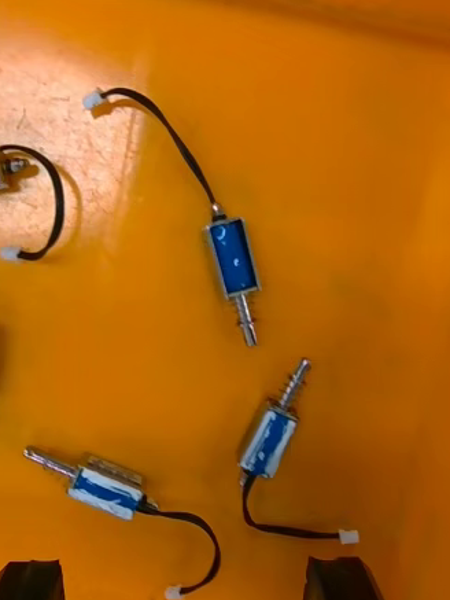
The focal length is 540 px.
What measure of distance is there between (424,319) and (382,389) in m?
0.035

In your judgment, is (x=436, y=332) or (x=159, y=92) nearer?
(x=159, y=92)

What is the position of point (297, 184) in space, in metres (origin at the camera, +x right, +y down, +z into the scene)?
(0.029, -0.047, 0.226)

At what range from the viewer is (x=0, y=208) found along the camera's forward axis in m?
0.213

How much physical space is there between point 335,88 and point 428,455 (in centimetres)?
16.3

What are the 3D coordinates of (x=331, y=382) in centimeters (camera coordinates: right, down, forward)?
(4.6, 3.6, 23.8)

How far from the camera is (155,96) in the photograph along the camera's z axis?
0.215 metres

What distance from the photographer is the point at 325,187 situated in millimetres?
227

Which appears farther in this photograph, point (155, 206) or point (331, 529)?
point (331, 529)

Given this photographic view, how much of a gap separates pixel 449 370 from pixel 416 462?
0.147 feet

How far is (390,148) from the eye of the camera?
22.9 centimetres

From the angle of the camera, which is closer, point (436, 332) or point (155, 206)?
point (155, 206)

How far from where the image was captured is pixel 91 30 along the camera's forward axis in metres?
0.209

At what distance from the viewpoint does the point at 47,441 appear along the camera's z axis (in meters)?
0.227

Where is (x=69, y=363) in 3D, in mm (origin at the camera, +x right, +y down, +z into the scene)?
(-66, 27, 224)

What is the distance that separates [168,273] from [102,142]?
2.31 inches

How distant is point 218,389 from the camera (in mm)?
233

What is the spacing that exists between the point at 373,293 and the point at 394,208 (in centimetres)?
3.6

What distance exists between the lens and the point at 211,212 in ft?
0.726

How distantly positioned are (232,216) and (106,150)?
2.25 inches

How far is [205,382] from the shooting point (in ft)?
0.760
